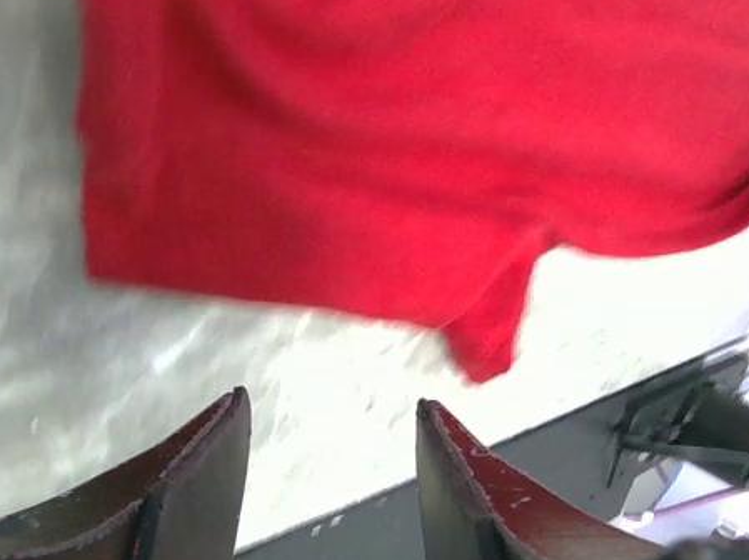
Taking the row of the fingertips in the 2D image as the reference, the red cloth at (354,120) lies above it.
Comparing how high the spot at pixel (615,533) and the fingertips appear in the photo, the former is lower.
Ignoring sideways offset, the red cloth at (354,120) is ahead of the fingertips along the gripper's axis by 89 mm.
